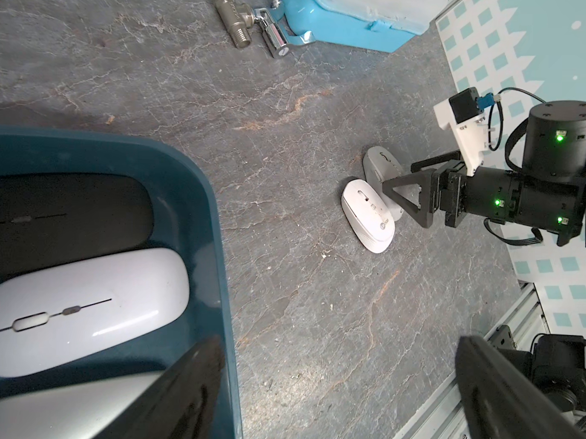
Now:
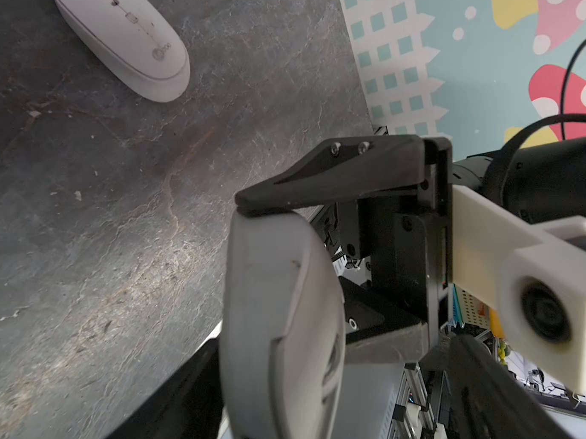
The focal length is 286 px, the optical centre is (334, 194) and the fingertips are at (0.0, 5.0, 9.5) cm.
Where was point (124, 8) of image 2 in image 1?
[370, 202]
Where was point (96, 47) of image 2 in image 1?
[354, 221]
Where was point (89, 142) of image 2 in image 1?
[340, 274]
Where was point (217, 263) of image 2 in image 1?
[392, 383]
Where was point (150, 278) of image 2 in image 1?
[354, 378]
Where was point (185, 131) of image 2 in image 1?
[382, 272]
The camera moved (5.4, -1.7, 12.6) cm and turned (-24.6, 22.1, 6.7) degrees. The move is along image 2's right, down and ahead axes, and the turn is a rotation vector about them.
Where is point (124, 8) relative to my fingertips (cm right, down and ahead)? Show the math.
Same point in image 1: (370, 202)
Lens distortion: small
With the camera's turn undone = (370, 202) rotated by (24.6, -22.1, -6.7) degrees = (247, 72)
Shift in x = 247 − 124 = 123 px
Pixels from centre = 247 − 334 = -87 px
Depth = (focal length × move right − pixels from centre × move ahead) ÷ shift = (286 × 5.4 − (-87) × 12.6) ÷ 123 = (1544.4 − (-1096.2)) ÷ 123 = 2640.6 ÷ 123 = 21.5 cm
Right of the camera ≈ -15.8 cm
Down from the camera ≈ -13.1 cm
From the fingertips = (right, down, depth) − fingertips = (-15.8, -13.1, 21.5) − (0.0, 5.0, 9.5) = (-15.8, -18.1, 12.0) cm
Would the fingertips close on that exact spot? no
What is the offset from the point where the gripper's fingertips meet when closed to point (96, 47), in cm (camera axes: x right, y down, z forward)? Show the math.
Same point in image 1: (354, 221)
Lens distortion: small
With the camera's turn undone = (354, 221) rotated by (24.6, -22.1, -6.7) degrees = (232, 95)
Shift in x = 232 − 96 = 136 px
Pixels from centre = 232 − 334 = -102 px
Depth = (focal length × move right − pixels from centre × move ahead) ÷ shift = (286 × 5.4 − (-102) × 12.6) ÷ 136 = (1544.4 − (-1285.2)) ÷ 136 = 2829.6 ÷ 136 = 20.8 cm
Right of the camera ≈ -17.4 cm
Down from the camera ≈ -10.1 cm
From the fingertips = (right, down, depth) − fingertips = (-17.4, -10.1, 20.8) − (0.0, 5.0, 9.5) = (-17.4, -15.1, 11.3) cm
Would the fingertips close on that exact spot? no
